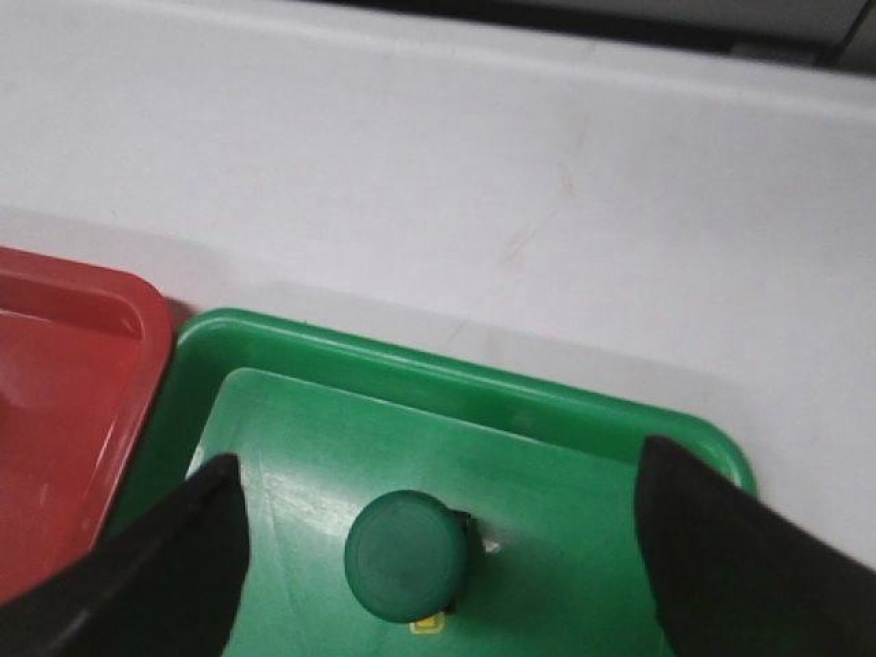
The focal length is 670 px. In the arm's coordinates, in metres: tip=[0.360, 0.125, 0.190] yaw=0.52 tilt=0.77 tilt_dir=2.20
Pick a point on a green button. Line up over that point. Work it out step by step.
Green button: pixel (405, 550)
Spot straight below the gripper: (495, 560)
Gap right in the picture ~ -0.025 m
Gap up in the picture ~ -0.001 m
Picture right, in the arm's axes = (cos(yaw), sin(yaw)) = (cos(0.52), sin(0.52)) = (0.868, 0.497)
Picture up, in the arm's axes = (-sin(yaw), cos(yaw)) = (-0.497, 0.868)
Move = gap right * picture right + gap up * picture up = -0.025 * (0.868, 0.497) + (-0.001) * (-0.497, 0.868) = (-0.021, -0.013) m
Target = tip + move = (0.360, 0.125) + (-0.021, -0.013) = (0.339, 0.112) m
Length of the move = sqrt((-0.021)**2 + (-0.013)**2) = 0.025 m
Already lined up (within 0.02 m)? 0.025 >= 0.02, so no
